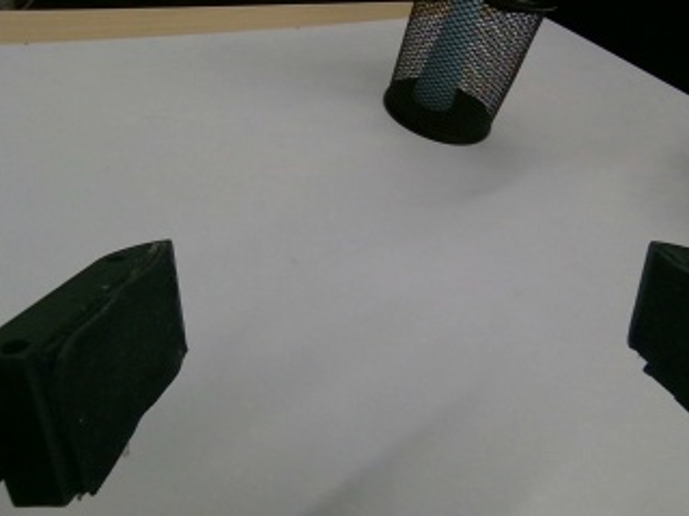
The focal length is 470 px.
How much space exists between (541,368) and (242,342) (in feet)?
0.422

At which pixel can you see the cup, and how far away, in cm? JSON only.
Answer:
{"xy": [457, 74], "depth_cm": 28.6}

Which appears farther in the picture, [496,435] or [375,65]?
[375,65]

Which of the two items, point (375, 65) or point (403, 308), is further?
point (375, 65)

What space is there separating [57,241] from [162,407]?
9.0 centimetres

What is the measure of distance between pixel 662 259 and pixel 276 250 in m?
0.165

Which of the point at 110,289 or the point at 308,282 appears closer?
the point at 110,289

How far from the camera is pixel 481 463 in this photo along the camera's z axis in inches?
6.53

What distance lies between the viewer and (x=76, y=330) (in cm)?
6.6

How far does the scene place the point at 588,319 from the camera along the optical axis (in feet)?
0.748

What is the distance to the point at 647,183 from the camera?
0.342m

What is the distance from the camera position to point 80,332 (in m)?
0.066

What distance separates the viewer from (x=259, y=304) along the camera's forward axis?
19.7 centimetres

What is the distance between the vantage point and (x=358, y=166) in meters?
0.279

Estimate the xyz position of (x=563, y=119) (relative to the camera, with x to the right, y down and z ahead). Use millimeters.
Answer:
(190, -121, 392)

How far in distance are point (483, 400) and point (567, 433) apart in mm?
36

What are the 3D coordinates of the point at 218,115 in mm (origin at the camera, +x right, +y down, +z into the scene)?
(-76, -87, 288)

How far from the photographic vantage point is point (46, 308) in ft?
0.229
